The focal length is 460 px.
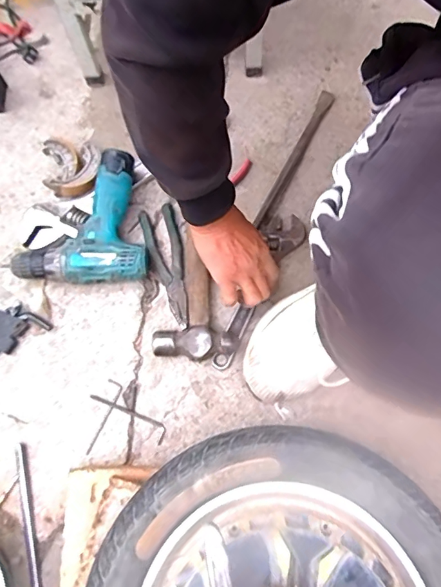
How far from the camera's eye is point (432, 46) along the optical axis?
0.351m

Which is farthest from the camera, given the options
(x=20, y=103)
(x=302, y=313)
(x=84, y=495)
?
(x=20, y=103)

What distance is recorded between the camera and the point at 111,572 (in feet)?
1.340

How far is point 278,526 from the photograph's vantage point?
1.316ft

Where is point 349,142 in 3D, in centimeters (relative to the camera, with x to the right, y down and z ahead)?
(20.8, -24.3, 72.6)

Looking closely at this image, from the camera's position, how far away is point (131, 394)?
609 mm

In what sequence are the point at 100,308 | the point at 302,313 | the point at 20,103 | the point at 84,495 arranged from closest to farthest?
the point at 84,495 → the point at 302,313 → the point at 100,308 → the point at 20,103

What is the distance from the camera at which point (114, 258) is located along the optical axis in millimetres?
618

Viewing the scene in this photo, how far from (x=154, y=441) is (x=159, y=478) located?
6.31 inches

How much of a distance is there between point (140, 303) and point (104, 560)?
0.326m

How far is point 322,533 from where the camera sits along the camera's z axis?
1.313ft

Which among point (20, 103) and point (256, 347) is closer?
point (256, 347)

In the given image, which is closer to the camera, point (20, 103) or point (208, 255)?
point (208, 255)

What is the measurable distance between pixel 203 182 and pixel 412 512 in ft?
1.190

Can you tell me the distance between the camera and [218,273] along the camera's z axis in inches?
21.75

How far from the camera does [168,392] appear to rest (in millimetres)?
609

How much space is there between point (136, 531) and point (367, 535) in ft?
0.696

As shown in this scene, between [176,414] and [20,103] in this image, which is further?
[20,103]

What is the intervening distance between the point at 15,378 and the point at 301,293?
0.401 m

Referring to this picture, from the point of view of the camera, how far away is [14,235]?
2.225 feet

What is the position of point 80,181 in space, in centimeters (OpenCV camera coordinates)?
(-20.8, -16.7, 68.0)

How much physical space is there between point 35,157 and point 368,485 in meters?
0.657

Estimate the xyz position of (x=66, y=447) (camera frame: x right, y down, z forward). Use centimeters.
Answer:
(-19.7, 19.6, 59.2)
